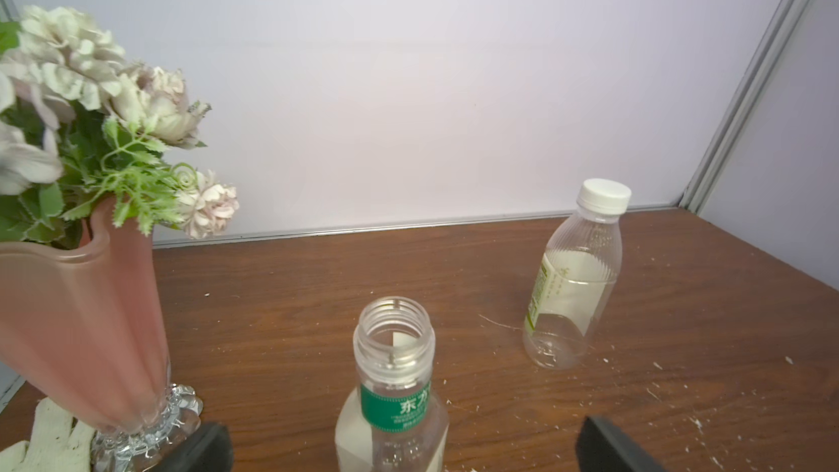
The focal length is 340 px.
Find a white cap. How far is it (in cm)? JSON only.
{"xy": [604, 195], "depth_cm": 29.6}
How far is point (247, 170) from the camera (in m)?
0.583
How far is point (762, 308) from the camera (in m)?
0.475
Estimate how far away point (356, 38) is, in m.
0.509
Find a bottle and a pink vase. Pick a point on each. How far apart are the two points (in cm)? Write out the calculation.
Bottle: at (391, 424), depth ≈ 17.4 cm
Pink vase: at (61, 310), depth ≈ 19.8 cm
Gap across the image ≈ 19.9 cm
Depth gap = 19.8 − 17.4 = 2.4 cm
Straight-line distance = √(gap across the image² + depth gap²) = √(19.9² + 2.4²) = 20.0 cm
